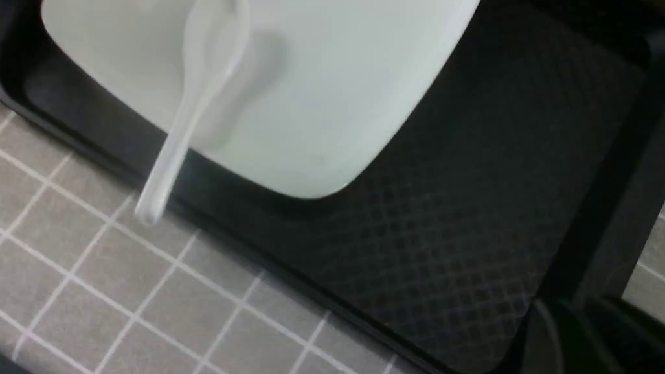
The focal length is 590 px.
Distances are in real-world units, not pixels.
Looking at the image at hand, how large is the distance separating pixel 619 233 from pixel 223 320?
9.75 inches

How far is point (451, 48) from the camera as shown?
1.282 ft

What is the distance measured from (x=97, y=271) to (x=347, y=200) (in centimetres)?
15.8

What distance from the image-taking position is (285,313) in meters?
0.36

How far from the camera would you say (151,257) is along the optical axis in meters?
0.37

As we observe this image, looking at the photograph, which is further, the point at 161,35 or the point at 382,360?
the point at 161,35

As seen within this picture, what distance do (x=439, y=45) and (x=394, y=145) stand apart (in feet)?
0.24

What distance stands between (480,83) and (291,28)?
0.453ft

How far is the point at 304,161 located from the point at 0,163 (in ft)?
0.62

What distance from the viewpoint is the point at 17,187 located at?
1.240ft

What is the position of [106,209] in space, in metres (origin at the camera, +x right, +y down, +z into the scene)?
(-0.140, 0.014, 0.376)

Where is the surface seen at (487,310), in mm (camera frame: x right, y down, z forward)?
(97, 77, 364)

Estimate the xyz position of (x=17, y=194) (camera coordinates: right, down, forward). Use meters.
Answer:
(-0.194, 0.004, 0.377)

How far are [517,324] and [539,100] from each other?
0.514ft

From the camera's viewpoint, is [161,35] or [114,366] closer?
[114,366]

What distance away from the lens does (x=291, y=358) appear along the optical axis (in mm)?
353

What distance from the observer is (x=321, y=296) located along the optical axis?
0.35 metres

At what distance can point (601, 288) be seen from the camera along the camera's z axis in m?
0.34

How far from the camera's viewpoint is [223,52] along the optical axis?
40.3 cm

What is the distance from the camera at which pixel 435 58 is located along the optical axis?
39.1 centimetres
